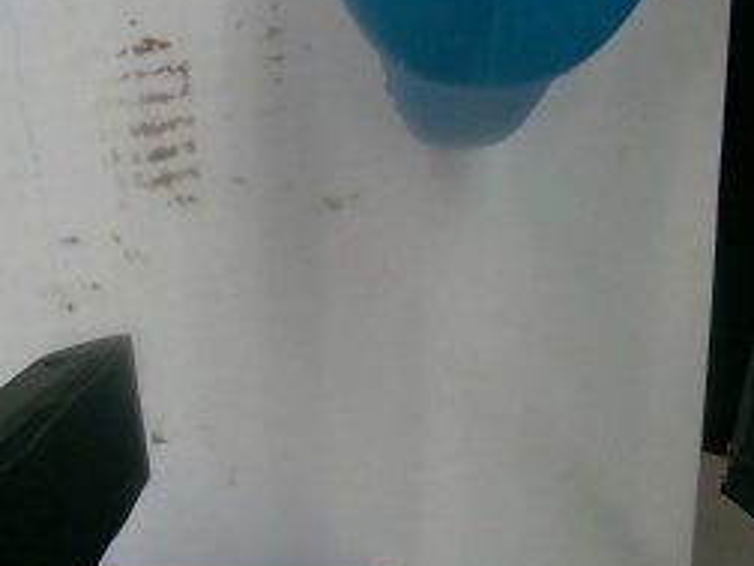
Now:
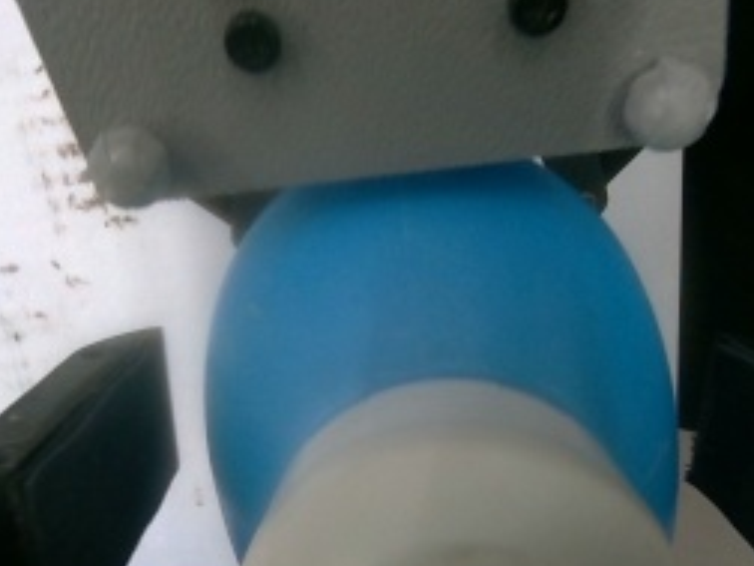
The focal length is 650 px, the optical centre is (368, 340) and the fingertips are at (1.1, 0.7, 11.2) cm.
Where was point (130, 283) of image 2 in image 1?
[186, 260]
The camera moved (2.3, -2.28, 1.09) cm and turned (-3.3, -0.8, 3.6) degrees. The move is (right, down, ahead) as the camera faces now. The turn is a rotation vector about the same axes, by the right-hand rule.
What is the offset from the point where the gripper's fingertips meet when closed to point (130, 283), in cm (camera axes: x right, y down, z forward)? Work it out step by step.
In image 1: (186, 260)
Lens distortion: small
With the camera's turn undone = (186, 260) rotated by (3.3, 0.8, -3.6) degrees = (188, 233)
Disparity in x = 188 − 130 = 58 px
Pixels from centre = 188 − 368 = -180 px
Depth = (focal length × move right − pixels from centre × move ahead) / disparity = (650 × 2.3 − (-180) × 1.09) / 58 = (1495 − (-196.2)) / 58 = 1691.2 / 58 = 29.2 cm
Right of the camera = (x − centre x) × depth / focal length = (130 − 368) × 29.2 / 650 = -10.7 cm
Down from the camera = (y − centre y) × depth / focal length = (283 − 340) × 29.2 / 650 = -2.6 cm
From the fingertips = (right, down, depth) − fingertips = (-10.7, -2.6, 29.2) − (1.1, 0.7, 11.2) = (-11.8, -3.3, 18.0) cm
Between the fingers? no
